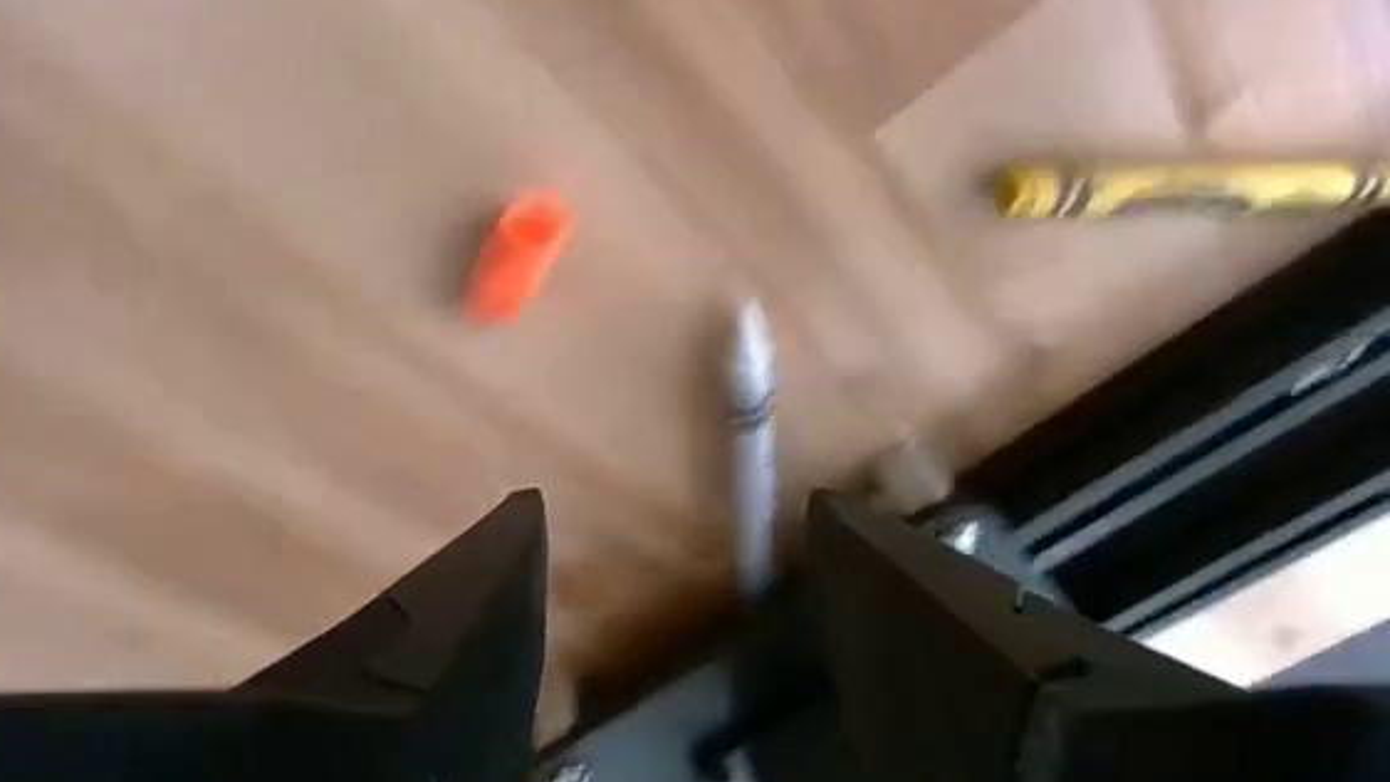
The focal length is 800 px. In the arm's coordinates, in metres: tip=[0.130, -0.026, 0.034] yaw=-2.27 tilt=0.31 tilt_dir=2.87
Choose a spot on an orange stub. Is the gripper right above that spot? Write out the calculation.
Orange stub: pixel (518, 256)
Spot straight below the gripper: (636, 321)
Gap right in the image ≈ -0.021 m
Gap up in the image ≈ 0.017 m
Image right, in the arm's axes = (cos(yaw), sin(yaw)) = (cos(-2.27), sin(-2.27)) = (-0.644, -0.765)
Image up, in the arm's axes = (-sin(yaw), cos(yaw)) = (0.765, -0.644)
Move = gap right × image right + gap up × image up = -0.021 × (-0.644, -0.765) + 0.017 × (0.765, -0.644) = (0.027, 0.005) m
Goal = tip + move = (0.130, -0.026) + (0.027, 0.005) = (0.157, -0.021) m
Length of the move = √(0.027² + 0.005²) = 0.027 m
Lined up (within 0.02 m)? 0.027 ≥ 0.02, so no
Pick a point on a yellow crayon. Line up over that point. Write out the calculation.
Yellow crayon: pixel (1185, 186)
Spot straight below the gripper: (636, 321)
Gap right in the image ≈ 0.103 m
Gap up in the image ≈ 0.022 m
Image right, in the arm's axes = (cos(yaw), sin(yaw)) = (cos(-2.27), sin(-2.27)) = (-0.644, -0.765)
Image up, in the arm's axes = (-sin(yaw), cos(yaw)) = (0.765, -0.644)
Move = gap right × image right + gap up × image up = 0.103 × (-0.644, -0.765) + 0.022 × (0.765, -0.644) = (-0.050, -0.093) m
Goal = tip + move = (0.130, -0.026) + (-0.050, -0.093) = (0.080, -0.119) m
Length of the move = √((-0.050)² + (-0.093)²) = 0.106 m
Lined up already (within 0.02 m)? 0.106 ≥ 0.02, so no
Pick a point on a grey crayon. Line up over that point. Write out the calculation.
Grey crayon: pixel (748, 439)
Spot straight below the gripper: (636, 321)
Gap right in the image ≈ 0.024 m
Gap up in the image ≈ -0.029 m
Image right, in the arm's axes = (cos(yaw), sin(yaw)) = (cos(-2.27), sin(-2.27)) = (-0.644, -0.765)
Image up, in the arm's axes = (-sin(yaw), cos(yaw)) = (0.765, -0.644)
Move = gap right × image right + gap up × image up = 0.024 × (-0.644, -0.765) + (-0.029) × (0.765, -0.644) = (-0.038, 0.000) m
Goal = tip + move = (0.130, -0.026) + (-0.038, 0.000) = (0.092, -0.026) m
Length of the move = √((-0.038)² + 0.000²) = 0.038 m
Lined up already (within 0.02 m)? 0.038 ≥ 0.02, so no
